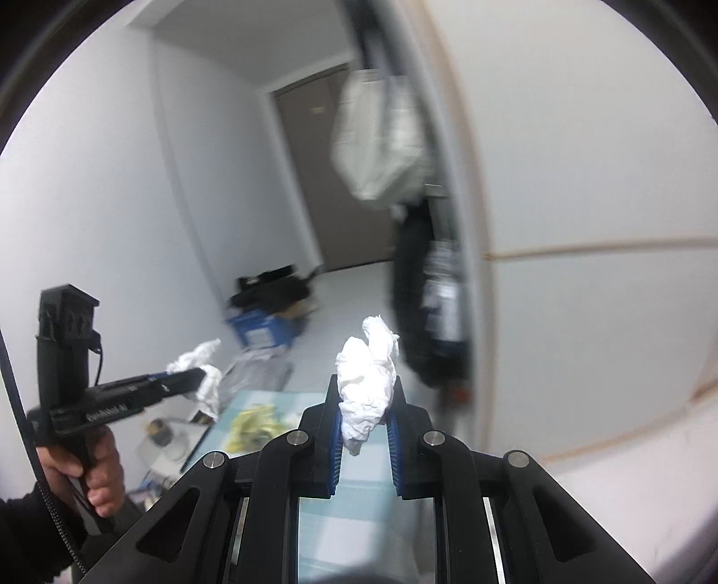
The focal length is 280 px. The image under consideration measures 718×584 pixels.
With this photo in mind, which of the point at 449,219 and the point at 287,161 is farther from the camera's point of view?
the point at 287,161

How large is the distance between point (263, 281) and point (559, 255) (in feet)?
4.94

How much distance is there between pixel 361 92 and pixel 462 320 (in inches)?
20.18

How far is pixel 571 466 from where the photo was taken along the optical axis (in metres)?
0.53

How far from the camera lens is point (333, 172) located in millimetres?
2354

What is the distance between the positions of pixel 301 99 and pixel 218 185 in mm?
1351

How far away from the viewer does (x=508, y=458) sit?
6.4 cm

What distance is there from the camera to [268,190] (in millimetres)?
2094

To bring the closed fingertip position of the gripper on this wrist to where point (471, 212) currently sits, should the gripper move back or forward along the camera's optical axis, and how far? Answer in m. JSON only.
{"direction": "forward", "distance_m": 0.177}

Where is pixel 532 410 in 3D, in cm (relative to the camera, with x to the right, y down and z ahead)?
(32.3, 19.3, 44.4)

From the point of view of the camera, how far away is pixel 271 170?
2.14 metres

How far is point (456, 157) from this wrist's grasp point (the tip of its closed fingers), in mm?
283

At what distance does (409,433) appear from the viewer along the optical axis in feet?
0.27

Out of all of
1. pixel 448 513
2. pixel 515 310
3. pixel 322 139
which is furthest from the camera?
pixel 322 139

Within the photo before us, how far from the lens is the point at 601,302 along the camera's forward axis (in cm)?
31.5

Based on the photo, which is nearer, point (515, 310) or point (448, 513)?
point (448, 513)

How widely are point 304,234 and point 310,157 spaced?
776 mm

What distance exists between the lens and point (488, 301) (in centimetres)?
35.9

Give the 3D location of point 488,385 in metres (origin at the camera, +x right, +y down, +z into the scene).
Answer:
(0.210, 0.128, 0.432)

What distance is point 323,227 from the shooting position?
8.693 feet

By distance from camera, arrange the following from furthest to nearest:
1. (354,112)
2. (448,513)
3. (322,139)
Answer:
1. (322,139)
2. (354,112)
3. (448,513)

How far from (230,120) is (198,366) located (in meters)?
2.24

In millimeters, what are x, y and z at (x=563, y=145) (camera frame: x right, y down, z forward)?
(245, -205, 231)

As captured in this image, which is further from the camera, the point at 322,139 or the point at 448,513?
the point at 322,139

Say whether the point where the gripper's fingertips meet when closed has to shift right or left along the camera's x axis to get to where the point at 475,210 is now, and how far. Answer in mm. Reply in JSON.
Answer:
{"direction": "right", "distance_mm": 133}

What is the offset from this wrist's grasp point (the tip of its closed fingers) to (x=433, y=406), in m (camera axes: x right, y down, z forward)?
(0.254, 0.322, 0.853)

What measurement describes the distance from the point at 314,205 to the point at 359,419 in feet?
8.94
